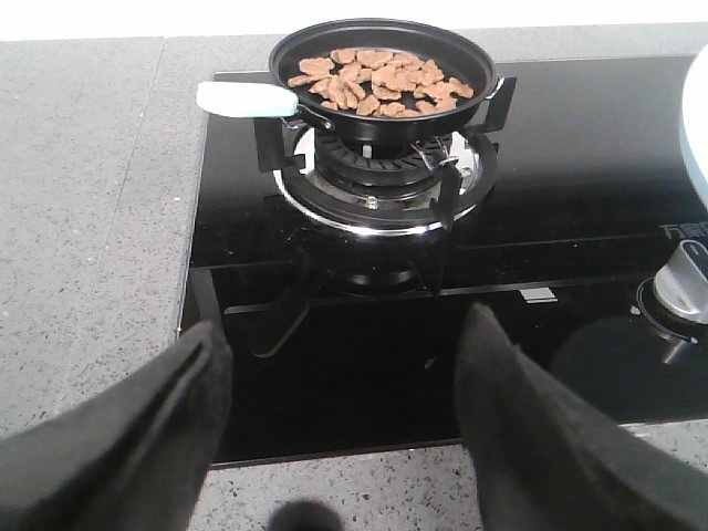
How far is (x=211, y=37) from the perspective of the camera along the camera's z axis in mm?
638

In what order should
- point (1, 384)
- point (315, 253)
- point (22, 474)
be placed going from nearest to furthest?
point (22, 474)
point (1, 384)
point (315, 253)

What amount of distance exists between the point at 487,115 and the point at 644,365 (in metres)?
0.237

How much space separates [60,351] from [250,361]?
11.4cm

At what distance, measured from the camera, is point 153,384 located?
0.278ft

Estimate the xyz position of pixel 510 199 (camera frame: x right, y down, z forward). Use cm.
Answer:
(12.3, -3.3, 42.8)

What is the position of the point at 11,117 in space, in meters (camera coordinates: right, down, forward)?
(-0.319, -0.114, 0.508)

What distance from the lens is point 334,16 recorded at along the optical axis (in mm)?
654

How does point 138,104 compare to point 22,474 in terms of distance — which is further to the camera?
point 138,104

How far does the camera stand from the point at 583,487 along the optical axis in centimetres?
7.2

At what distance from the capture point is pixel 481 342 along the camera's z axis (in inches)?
4.26

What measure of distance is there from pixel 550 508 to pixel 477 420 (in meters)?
0.027

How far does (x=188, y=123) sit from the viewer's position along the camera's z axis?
50.7 cm

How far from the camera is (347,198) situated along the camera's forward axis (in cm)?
40.5

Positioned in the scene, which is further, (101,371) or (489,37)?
(489,37)

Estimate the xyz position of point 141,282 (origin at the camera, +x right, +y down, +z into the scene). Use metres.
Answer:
(-0.143, 0.028, 0.365)

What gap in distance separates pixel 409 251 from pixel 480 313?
272 mm

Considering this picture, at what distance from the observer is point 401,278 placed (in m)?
0.366

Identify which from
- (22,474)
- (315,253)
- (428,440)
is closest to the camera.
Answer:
(22,474)

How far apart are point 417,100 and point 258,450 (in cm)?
26.5

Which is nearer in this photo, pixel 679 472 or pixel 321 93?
pixel 679 472

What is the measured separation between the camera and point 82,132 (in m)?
0.493

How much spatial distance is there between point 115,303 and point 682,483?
34.6 cm
